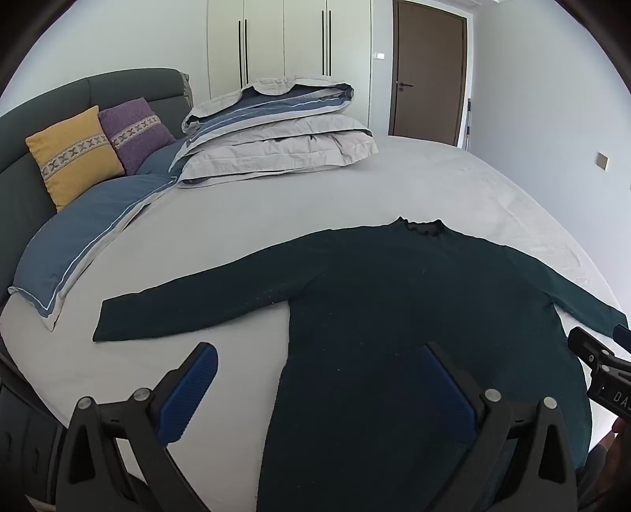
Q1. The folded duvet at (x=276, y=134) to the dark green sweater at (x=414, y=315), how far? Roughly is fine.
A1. roughly 712 mm

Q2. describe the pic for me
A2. A dark long-sleeved top is laid flat on a pale bed with cushions and folded bedding, with a gripper's fingers in the foreground and cupboards and a brown door behind.

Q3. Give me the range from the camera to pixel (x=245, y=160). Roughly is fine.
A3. roughly 710 mm

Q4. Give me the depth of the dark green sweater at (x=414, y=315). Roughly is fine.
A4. roughly 302 mm

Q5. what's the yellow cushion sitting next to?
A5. It's next to a purple cushion, against the headboard.

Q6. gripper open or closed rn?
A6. The gripper is open, with a wide gap between its two blue-padded fingers.

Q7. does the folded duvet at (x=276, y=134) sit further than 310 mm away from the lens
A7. yes

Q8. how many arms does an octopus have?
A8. An octopus has eight arms.

